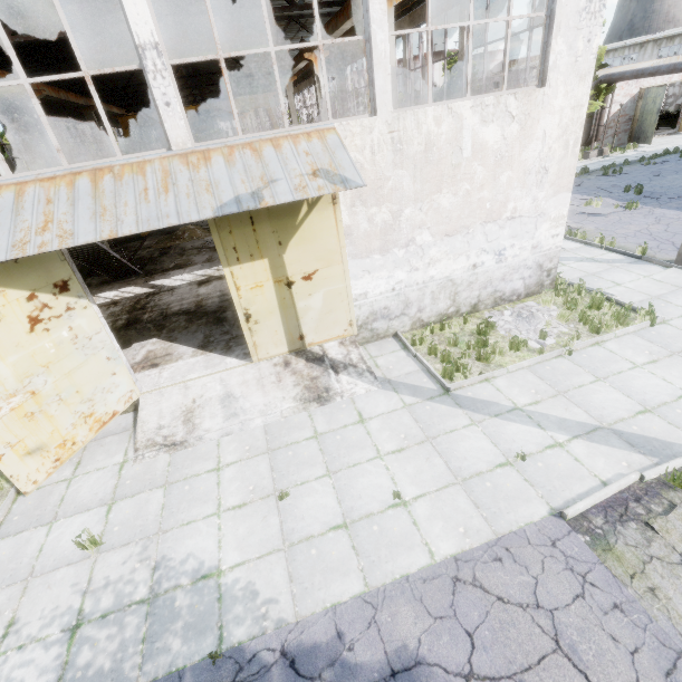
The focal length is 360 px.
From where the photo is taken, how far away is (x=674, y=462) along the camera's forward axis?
18.7 ft

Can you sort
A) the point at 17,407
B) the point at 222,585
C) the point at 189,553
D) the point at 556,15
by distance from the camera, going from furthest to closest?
the point at 556,15 → the point at 17,407 → the point at 189,553 → the point at 222,585

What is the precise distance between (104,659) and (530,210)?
1208cm

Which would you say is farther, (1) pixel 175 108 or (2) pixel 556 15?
(2) pixel 556 15

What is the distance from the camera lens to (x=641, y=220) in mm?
15077

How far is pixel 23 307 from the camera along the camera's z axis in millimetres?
6235

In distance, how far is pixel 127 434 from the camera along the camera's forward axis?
26.8 ft

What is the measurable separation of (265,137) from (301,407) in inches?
221

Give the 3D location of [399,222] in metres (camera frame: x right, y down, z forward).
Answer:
(1.39, -2.85, 8.55)

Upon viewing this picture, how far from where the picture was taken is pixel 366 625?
457cm

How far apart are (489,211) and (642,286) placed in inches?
217

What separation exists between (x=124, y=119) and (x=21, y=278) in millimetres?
21339

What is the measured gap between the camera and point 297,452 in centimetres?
707

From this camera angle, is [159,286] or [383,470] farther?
[159,286]

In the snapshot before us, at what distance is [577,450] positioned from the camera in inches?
247

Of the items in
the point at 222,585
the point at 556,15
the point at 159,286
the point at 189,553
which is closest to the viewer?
the point at 222,585

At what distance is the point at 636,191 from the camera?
1800 centimetres

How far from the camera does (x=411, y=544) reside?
533 centimetres

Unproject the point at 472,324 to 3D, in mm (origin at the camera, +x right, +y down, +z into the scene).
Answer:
(3709, -478, 10109)

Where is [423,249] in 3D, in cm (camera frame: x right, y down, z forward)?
(210, -234, 909)

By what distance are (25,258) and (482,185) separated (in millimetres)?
9683

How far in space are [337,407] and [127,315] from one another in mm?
9635

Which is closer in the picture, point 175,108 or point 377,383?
point 175,108
